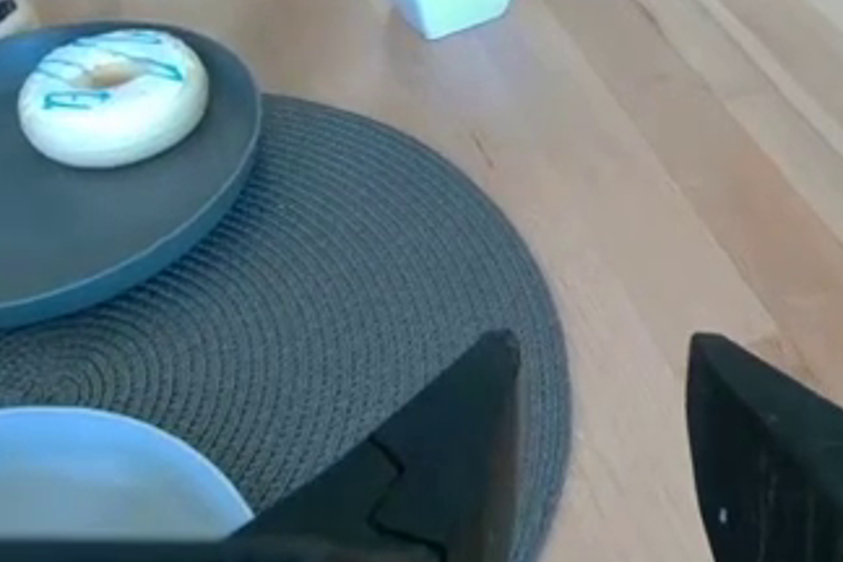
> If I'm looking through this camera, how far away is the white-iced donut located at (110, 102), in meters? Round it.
0.37 m
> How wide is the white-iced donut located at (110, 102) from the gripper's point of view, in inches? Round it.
3 in
